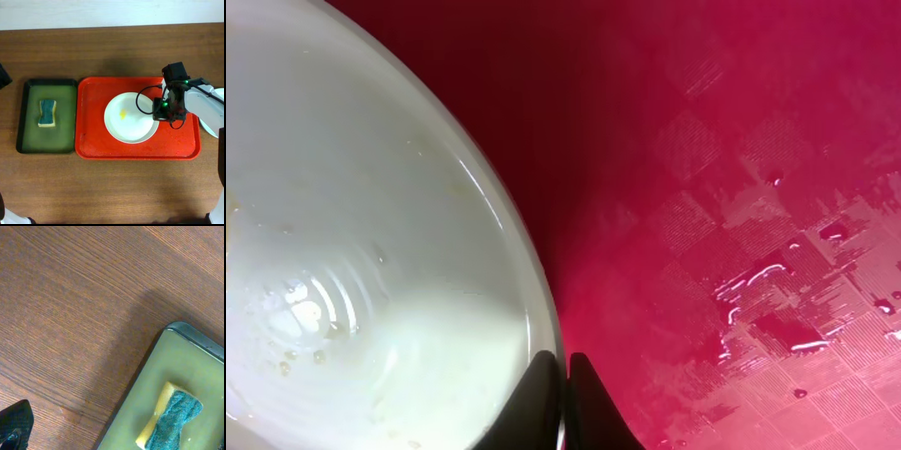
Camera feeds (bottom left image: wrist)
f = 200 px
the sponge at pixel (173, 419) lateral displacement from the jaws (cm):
5.4 to the right
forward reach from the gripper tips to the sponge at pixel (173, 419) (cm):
12.1
